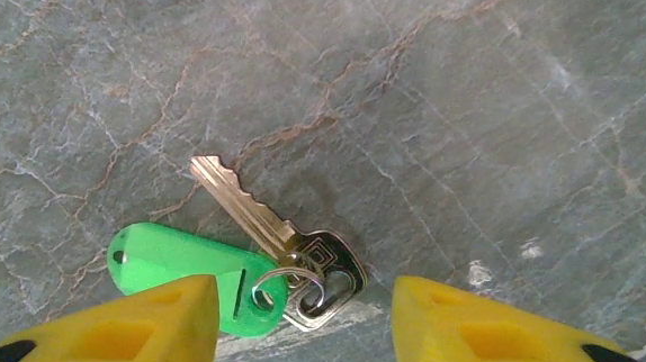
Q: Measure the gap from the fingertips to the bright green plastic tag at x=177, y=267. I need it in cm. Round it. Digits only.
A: 4
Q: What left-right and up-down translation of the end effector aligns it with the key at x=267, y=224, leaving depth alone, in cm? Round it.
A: 1 to the left, 0 up
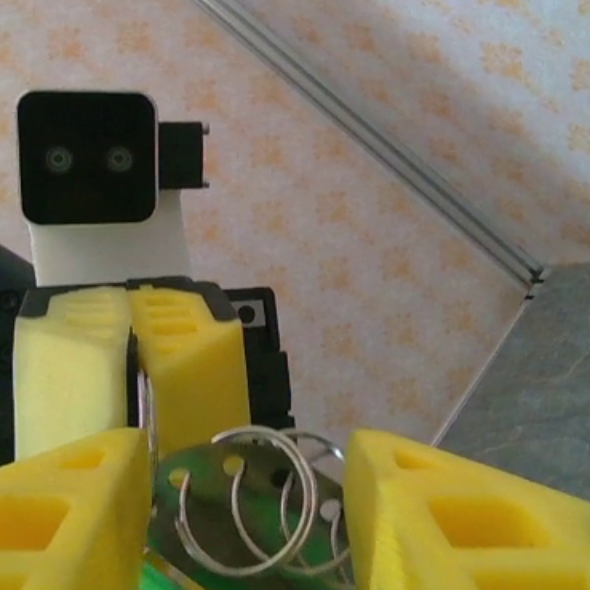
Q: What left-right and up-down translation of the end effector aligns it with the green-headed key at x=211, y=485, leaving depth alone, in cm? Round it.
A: 1 to the left, 1 down
